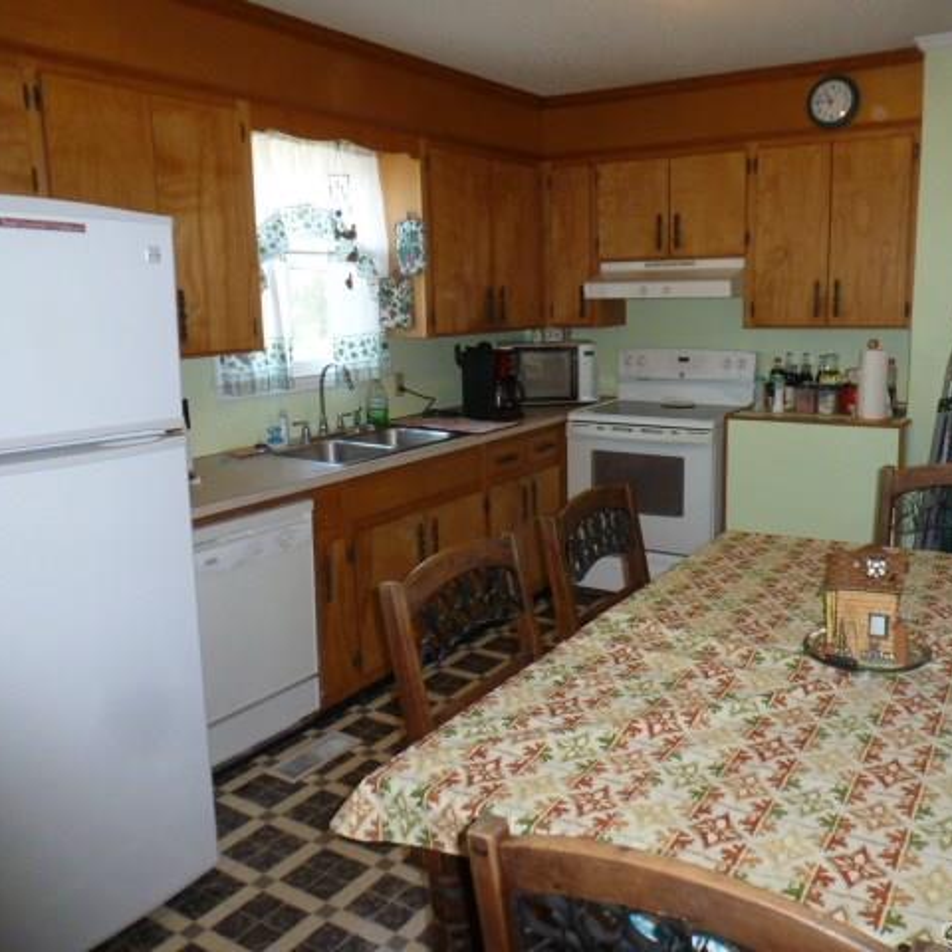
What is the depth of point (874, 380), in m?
3.723
